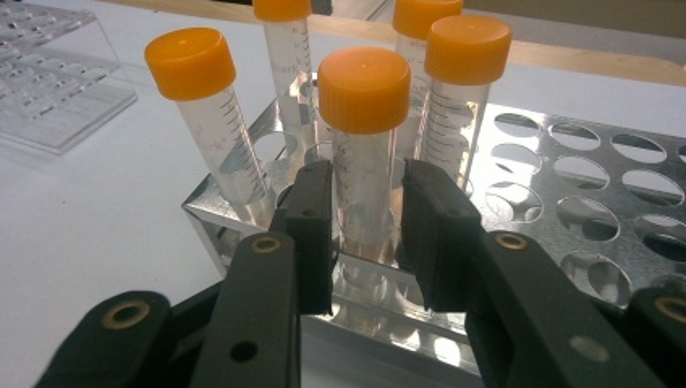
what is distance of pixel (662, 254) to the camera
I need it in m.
Somewhere near 0.106 m.
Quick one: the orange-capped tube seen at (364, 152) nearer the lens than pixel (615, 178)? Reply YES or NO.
YES
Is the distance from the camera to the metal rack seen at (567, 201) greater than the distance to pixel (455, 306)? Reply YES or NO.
YES
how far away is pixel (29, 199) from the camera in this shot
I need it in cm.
Its depth is about 22.7 cm.
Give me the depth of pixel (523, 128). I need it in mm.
The camera is 154 mm from pixel (523, 128).
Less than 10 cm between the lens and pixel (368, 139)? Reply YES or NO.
YES
